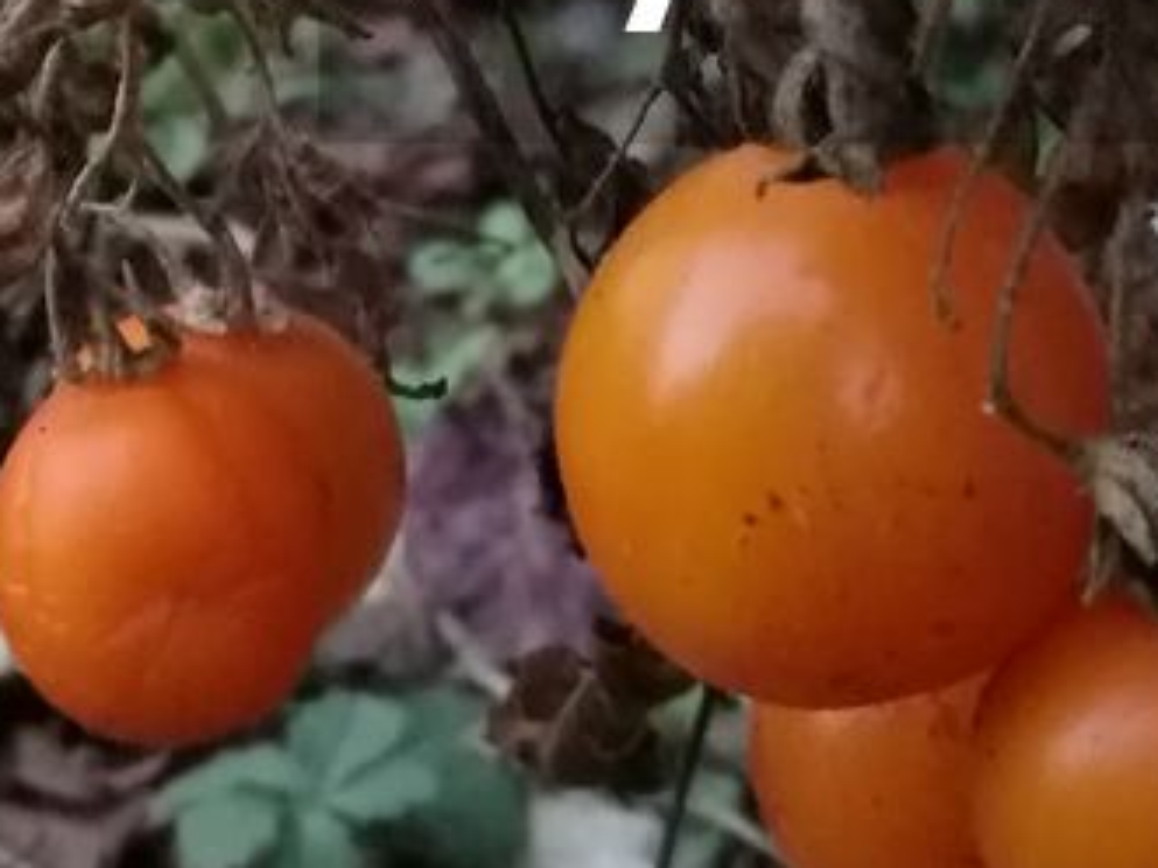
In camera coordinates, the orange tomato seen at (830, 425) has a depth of 496 mm.
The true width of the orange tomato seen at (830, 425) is 52 mm.
